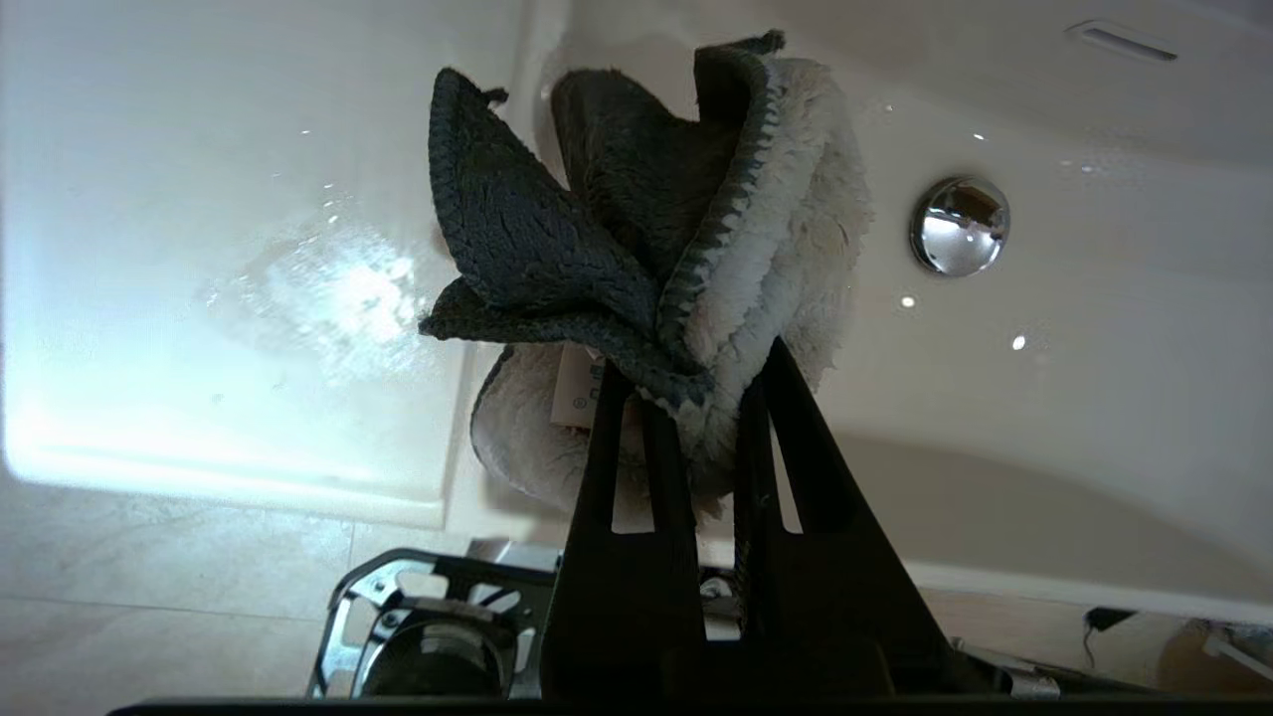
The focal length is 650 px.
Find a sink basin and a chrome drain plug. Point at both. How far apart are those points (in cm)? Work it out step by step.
Sink basin: at (1075, 378), depth ≈ 47.7 cm
Chrome drain plug: at (960, 226), depth ≈ 43.1 cm
Offset in the image plane ≈ 15.0 cm
Depth offset = 47.7 - 43.1 = 4.6 cm
Total distance = √(offset in the image plane² + depth offset²) = √(15.0² + 4.6²) = 15.7 cm
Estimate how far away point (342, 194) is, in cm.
33.9
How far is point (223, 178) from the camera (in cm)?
32.7
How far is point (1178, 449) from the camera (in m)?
0.494
